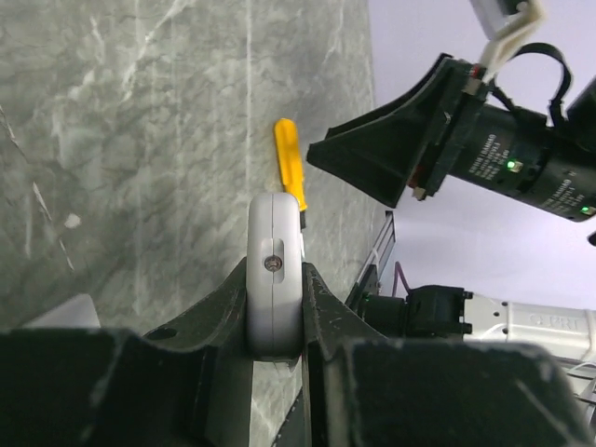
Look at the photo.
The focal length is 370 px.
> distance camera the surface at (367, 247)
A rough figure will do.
roughly 0.61 m
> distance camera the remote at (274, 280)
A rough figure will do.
roughly 0.10 m
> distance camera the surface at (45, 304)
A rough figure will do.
roughly 0.15 m
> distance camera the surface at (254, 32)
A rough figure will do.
roughly 0.29 m
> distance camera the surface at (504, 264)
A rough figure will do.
roughly 0.72 m
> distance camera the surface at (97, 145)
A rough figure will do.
roughly 0.17 m
